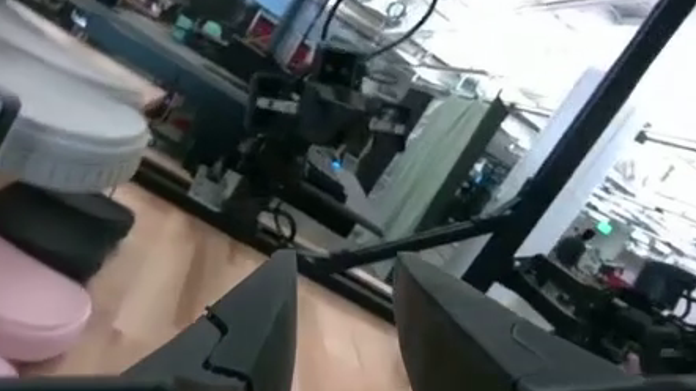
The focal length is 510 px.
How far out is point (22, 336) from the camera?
296mm

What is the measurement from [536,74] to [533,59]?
0.421ft

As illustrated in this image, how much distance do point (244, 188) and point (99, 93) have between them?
42.9 cm

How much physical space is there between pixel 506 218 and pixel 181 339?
2.444ft

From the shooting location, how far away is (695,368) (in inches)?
28.35

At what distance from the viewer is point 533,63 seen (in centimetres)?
422.1

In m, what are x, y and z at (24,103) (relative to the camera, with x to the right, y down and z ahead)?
(-0.131, -0.037, 0.193)

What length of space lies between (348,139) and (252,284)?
1.569ft

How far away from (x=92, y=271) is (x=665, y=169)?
428.4 cm

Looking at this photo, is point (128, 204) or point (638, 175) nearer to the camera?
point (128, 204)

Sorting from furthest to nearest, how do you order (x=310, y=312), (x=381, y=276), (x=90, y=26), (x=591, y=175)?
(x=591, y=175) → (x=90, y=26) → (x=381, y=276) → (x=310, y=312)

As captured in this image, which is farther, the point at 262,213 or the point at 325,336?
the point at 262,213

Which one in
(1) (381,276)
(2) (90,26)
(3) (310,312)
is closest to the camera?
(3) (310,312)

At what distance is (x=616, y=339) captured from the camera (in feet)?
2.59

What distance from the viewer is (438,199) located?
3266mm

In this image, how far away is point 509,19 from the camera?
13.710 feet

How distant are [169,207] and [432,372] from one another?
652 millimetres

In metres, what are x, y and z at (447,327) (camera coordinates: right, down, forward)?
(0.015, 0.020, 0.078)

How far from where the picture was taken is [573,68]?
4117 millimetres

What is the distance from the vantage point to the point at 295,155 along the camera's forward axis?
0.67 metres

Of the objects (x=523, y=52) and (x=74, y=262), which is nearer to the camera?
(x=74, y=262)

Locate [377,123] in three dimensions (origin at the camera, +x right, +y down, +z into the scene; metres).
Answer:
(0.031, -0.080, 0.576)

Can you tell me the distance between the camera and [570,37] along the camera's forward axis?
13.450 ft
